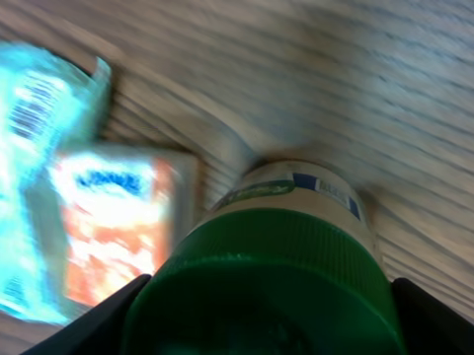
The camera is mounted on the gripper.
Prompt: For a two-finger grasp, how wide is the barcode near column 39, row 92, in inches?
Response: 0.5

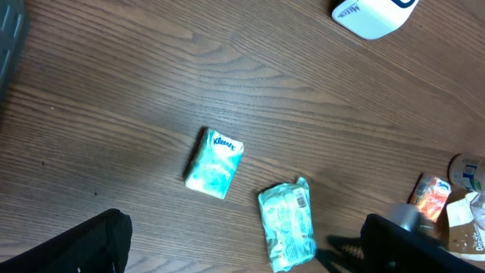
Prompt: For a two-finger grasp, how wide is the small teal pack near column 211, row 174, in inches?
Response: 2.0

